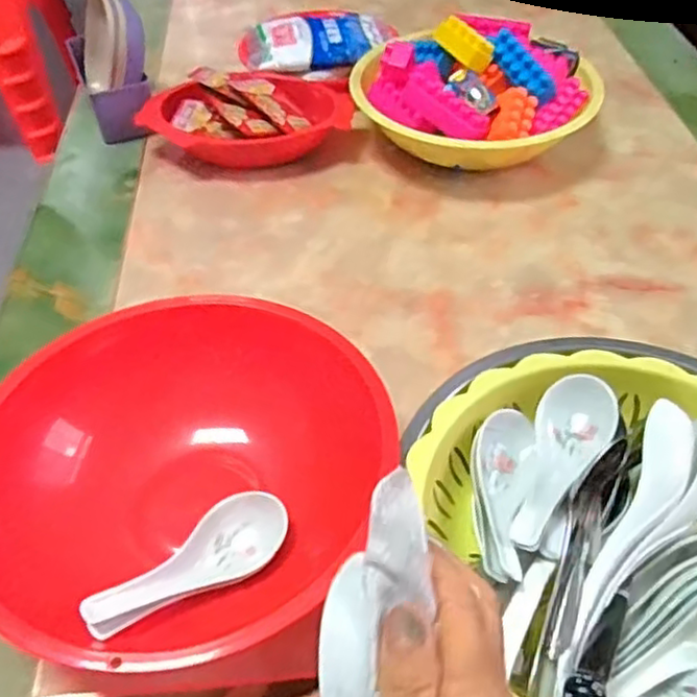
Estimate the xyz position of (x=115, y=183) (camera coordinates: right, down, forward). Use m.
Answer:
(-0.241, -0.171, 0.738)

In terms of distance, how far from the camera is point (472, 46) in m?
0.705

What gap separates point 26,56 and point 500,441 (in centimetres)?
150.5

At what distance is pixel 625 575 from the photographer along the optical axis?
381mm

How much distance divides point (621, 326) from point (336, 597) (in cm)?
40.3

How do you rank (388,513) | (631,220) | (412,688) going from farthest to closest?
(631,220)
(388,513)
(412,688)

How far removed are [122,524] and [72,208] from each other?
39.0 centimetres

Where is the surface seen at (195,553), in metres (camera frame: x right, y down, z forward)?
(-0.092, 0.123, 0.427)

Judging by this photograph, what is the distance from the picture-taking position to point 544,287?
0.613m

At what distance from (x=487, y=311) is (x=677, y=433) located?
21.1 centimetres

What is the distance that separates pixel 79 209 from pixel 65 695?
0.467m

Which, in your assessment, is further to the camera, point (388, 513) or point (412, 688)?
point (388, 513)

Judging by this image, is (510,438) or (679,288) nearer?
(510,438)

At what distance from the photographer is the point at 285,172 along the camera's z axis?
0.732 metres

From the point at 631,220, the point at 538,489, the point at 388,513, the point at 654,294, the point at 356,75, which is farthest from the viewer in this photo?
the point at 356,75

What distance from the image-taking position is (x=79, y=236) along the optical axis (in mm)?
680

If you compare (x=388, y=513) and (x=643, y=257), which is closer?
(x=388, y=513)

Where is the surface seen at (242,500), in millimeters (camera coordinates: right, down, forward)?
(-66, 94, 442)

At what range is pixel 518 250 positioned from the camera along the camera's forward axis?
2.127 feet

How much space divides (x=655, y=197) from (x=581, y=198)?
72 mm

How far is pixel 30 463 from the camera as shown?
1.360ft

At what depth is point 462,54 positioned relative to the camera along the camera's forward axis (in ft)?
2.328

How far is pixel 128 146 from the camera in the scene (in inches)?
30.45
